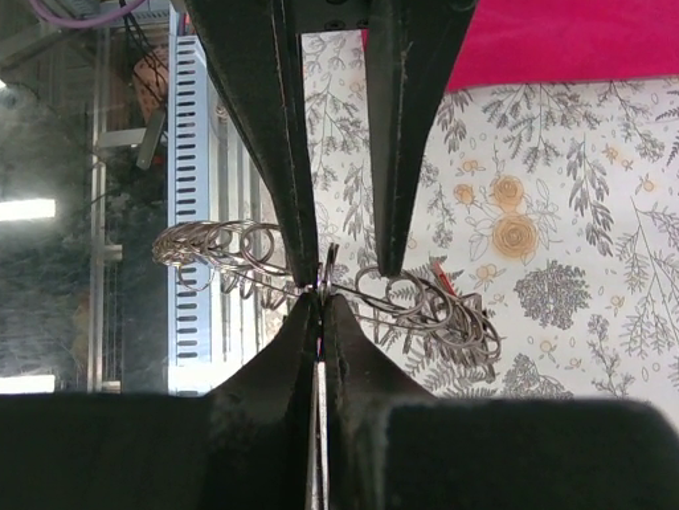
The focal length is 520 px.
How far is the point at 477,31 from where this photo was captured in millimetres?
467

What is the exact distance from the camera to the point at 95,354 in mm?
471

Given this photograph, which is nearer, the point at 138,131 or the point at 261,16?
the point at 261,16

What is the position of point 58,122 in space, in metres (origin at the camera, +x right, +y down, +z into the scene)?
(-0.282, -0.133, 0.506)

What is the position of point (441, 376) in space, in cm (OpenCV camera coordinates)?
(8.7, 10.4, 45.1)

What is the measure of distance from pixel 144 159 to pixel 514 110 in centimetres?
35.3

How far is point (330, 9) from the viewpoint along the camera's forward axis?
149 millimetres

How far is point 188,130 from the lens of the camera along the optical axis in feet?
1.626

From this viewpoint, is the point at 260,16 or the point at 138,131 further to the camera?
the point at 138,131

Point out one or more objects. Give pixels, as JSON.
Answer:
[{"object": "silver keyring", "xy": [428, 313]}]

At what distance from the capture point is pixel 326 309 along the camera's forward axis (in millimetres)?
131

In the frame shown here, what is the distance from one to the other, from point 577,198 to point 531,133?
0.072 metres

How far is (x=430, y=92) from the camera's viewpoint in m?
0.115

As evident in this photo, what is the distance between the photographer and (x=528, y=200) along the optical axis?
1.529 feet

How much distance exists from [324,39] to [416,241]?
0.218 meters

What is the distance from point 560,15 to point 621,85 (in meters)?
0.086

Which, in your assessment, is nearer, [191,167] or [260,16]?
[260,16]

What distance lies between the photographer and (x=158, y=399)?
35 millimetres
